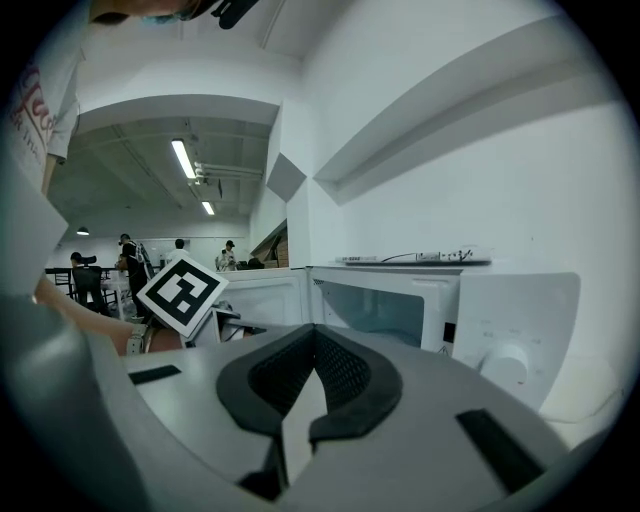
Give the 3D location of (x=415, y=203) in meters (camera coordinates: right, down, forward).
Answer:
(0.336, -0.172, 0.465)

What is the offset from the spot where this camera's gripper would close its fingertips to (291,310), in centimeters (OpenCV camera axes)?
(-6.6, 9.8, 27.0)

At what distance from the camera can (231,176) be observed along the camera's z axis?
2821 mm

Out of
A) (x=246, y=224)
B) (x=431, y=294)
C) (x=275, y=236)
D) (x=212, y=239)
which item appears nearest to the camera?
(x=431, y=294)

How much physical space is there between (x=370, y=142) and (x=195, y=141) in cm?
295.8

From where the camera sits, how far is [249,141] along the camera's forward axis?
2.28 m

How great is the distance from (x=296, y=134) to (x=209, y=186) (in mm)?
3607

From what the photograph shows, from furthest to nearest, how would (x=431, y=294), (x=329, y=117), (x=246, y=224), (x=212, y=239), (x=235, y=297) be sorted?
(x=246, y=224) > (x=212, y=239) > (x=329, y=117) > (x=235, y=297) > (x=431, y=294)

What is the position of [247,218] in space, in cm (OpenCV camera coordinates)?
(-278.3, -131.9, 544.4)

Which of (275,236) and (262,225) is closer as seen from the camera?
(275,236)

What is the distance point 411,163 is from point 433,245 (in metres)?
0.31

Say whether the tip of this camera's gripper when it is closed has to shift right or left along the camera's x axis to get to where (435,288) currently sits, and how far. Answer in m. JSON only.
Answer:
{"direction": "right", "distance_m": 0.133}

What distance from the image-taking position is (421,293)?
0.15m

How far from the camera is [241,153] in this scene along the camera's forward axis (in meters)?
2.67

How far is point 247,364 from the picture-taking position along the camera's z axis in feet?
0.19

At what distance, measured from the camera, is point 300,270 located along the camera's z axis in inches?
15.27

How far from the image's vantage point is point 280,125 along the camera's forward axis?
76.1 cm

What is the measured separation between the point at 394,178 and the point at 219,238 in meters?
5.88

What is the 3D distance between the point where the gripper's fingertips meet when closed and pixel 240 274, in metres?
0.28

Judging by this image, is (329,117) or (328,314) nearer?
(328,314)

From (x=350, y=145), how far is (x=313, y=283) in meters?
0.56

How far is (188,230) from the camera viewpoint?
14.887ft

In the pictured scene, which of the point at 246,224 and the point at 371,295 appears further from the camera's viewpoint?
the point at 246,224

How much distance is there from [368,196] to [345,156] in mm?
212

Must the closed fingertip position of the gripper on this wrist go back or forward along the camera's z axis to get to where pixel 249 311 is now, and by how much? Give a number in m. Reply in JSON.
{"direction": "forward", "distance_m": 0.226}

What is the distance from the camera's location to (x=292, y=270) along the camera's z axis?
1.243 feet

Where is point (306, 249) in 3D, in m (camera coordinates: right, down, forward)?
(-0.071, -0.017, 0.810)
